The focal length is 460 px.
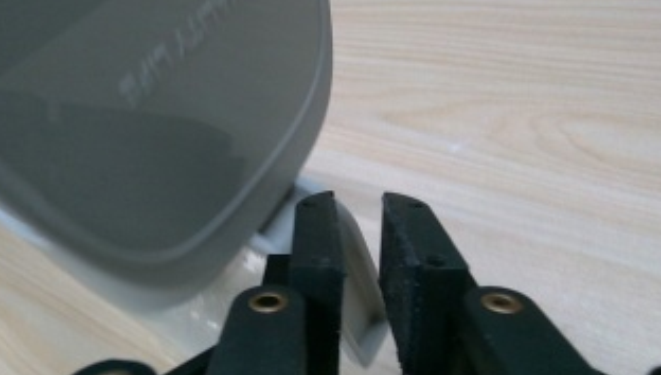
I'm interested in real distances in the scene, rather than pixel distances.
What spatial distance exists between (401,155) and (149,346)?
150 mm

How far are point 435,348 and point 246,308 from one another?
1.27 inches

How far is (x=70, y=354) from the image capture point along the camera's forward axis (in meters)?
0.20

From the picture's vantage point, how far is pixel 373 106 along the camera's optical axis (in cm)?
26.6

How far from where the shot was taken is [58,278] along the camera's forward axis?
0.771 feet

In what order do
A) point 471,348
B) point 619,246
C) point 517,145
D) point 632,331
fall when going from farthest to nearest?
1. point 517,145
2. point 619,246
3. point 632,331
4. point 471,348

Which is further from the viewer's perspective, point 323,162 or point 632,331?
point 323,162

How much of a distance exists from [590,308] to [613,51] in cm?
15.4

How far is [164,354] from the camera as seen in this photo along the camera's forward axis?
0.20 metres

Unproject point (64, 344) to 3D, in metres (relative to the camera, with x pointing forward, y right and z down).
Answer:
(0.209, -0.124, 0.073)

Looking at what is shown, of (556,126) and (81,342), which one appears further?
(556,126)

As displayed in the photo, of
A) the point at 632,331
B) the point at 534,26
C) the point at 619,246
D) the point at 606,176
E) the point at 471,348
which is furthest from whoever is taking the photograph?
the point at 534,26

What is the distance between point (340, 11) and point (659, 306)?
26.5 centimetres

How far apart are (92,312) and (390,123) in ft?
0.59

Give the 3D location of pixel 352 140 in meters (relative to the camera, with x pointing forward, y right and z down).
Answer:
(0.252, 0.012, -0.025)

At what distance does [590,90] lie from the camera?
0.24m

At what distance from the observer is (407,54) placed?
289mm

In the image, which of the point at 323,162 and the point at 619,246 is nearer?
the point at 619,246

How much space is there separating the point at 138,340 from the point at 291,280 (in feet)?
0.53

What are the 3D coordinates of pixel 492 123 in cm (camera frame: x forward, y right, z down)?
(23.8, 8.3, -3.2)

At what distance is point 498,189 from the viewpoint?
0.21 metres

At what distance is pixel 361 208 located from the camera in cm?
22.2

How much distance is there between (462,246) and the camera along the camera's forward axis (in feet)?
0.65
